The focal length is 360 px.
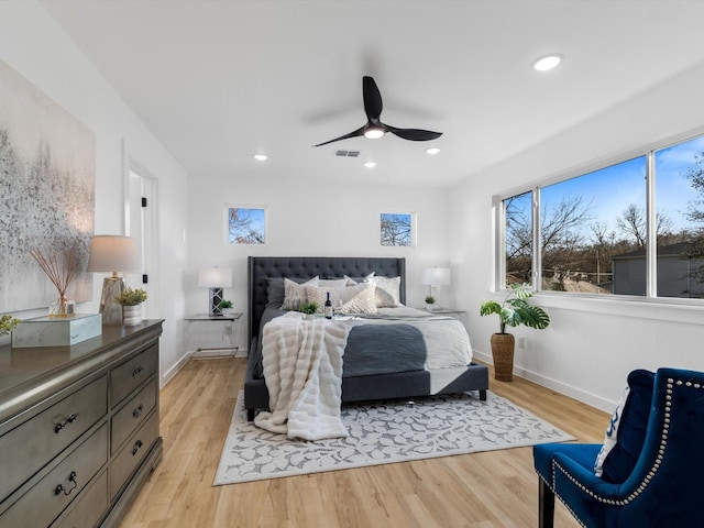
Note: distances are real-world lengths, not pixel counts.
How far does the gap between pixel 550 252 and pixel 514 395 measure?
156cm

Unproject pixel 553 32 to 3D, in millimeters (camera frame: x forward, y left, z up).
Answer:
(2031, -1130, 1297)

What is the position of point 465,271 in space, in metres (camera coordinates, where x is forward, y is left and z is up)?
(5.25, -1.65, -0.10)

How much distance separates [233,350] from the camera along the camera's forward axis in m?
5.05

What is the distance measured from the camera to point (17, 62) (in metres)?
1.64

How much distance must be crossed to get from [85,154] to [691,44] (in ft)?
12.1

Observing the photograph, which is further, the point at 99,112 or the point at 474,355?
the point at 474,355

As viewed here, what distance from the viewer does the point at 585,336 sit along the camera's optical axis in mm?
3316

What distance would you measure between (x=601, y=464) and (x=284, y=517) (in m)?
1.42

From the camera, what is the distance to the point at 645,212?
293 centimetres

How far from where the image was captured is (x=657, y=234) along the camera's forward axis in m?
2.81

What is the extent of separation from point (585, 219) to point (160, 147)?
4.34 meters

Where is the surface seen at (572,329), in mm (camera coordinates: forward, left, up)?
(3461, -2105, -625)

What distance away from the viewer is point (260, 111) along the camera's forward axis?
304 centimetres

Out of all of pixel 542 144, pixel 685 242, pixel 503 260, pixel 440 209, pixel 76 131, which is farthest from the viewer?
pixel 440 209

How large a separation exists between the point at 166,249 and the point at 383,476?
3.21 meters

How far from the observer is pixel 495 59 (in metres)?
2.29

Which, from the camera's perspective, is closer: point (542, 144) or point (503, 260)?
point (542, 144)

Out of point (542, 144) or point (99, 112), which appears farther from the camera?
point (542, 144)

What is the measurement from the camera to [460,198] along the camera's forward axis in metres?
5.45

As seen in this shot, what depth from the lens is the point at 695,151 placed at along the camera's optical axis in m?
2.57

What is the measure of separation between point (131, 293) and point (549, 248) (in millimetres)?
3875

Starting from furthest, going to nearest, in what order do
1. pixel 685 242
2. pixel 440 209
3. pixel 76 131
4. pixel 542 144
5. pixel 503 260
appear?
pixel 440 209 > pixel 503 260 > pixel 542 144 > pixel 685 242 > pixel 76 131
